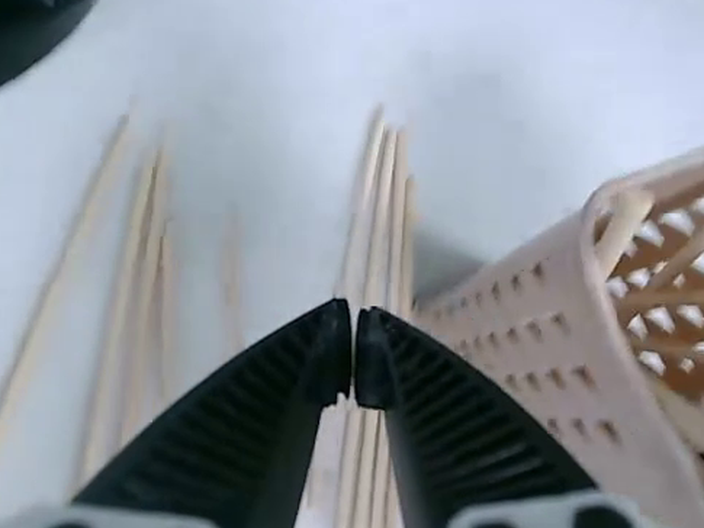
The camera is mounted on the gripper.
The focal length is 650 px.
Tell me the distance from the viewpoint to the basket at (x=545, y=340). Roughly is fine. 19 cm.
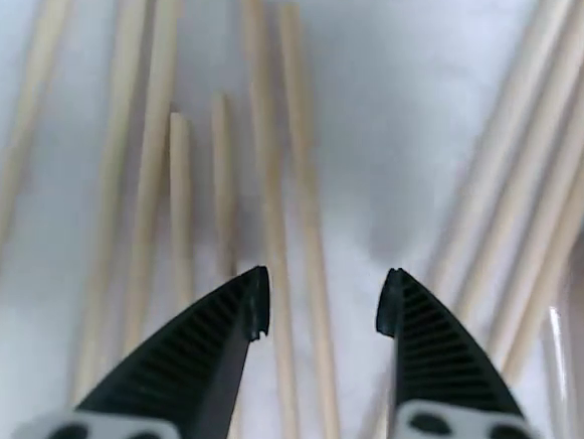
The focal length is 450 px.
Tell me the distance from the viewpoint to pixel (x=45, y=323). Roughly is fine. 14 cm.
